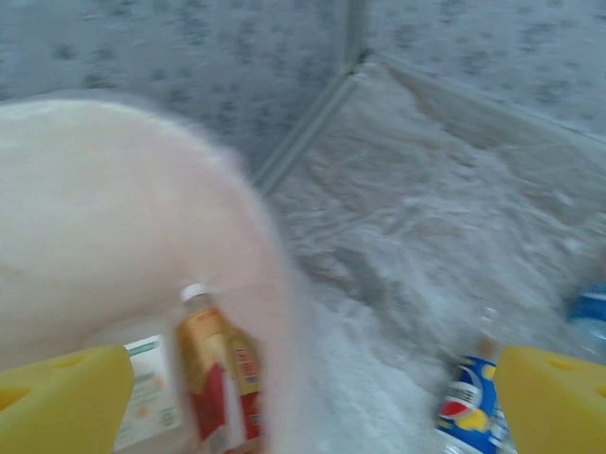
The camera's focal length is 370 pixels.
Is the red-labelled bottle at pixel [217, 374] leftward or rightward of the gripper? left
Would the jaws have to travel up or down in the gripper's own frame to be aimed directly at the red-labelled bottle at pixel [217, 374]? down
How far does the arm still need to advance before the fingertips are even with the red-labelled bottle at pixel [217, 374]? about 179 millimeters
